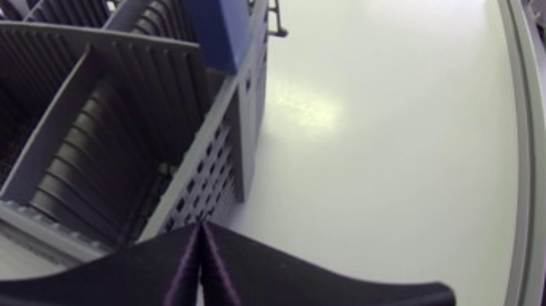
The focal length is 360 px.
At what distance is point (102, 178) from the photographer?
0.531ft

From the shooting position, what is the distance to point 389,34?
28.4cm

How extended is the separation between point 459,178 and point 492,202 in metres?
0.032

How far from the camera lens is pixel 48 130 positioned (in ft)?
0.424

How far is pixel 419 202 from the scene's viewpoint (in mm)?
217

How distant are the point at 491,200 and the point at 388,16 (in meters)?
0.177

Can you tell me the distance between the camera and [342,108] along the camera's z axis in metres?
0.247

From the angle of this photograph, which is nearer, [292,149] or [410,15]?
[292,149]

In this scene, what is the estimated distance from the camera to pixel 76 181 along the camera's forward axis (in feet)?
0.471

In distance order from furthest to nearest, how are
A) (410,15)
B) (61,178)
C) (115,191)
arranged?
(410,15) > (115,191) > (61,178)

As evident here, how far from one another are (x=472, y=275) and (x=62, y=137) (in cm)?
24.3

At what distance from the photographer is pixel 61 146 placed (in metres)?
0.137

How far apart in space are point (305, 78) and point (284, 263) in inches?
8.07

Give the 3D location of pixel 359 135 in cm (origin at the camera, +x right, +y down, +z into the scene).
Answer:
(5.8, -1.1, 23.7)

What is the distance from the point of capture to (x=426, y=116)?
0.811 ft

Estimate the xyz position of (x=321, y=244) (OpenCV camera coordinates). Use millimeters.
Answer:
(29, 53, 203)

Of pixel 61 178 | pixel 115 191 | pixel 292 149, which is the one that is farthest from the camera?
pixel 292 149

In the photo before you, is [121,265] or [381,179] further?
[381,179]

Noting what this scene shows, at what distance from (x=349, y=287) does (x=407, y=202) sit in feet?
0.586

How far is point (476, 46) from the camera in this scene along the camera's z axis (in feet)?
0.937

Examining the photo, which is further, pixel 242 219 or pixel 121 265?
pixel 242 219

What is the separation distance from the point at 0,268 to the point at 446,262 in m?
0.287

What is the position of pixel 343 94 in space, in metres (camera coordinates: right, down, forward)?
(0.051, -0.041, 0.253)
